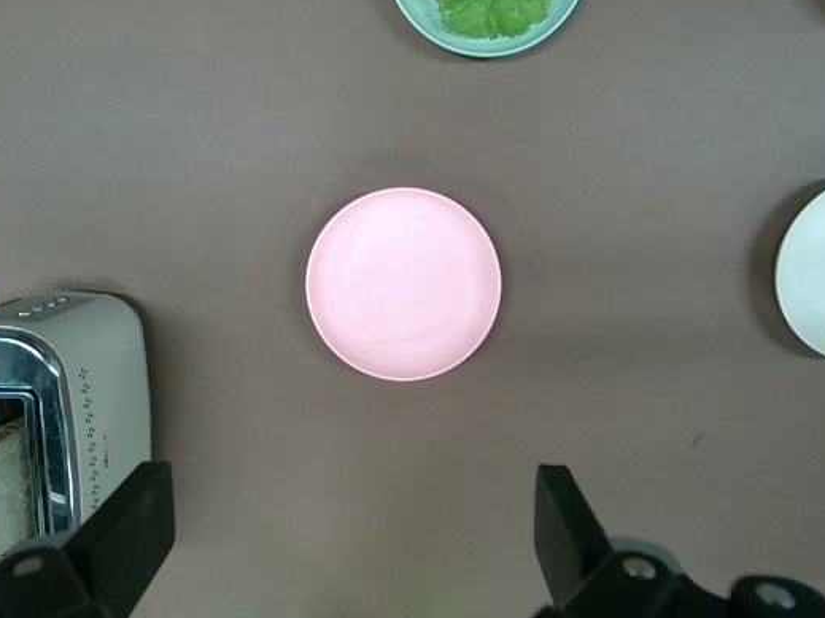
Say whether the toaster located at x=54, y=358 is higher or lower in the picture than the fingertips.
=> The toaster located at x=54, y=358 is higher in the picture.
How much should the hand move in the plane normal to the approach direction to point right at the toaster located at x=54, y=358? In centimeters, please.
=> Move the gripper 26.2 cm left and 3.8 cm down.
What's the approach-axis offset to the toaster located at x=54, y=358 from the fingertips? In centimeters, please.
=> Estimated 32.5 cm.
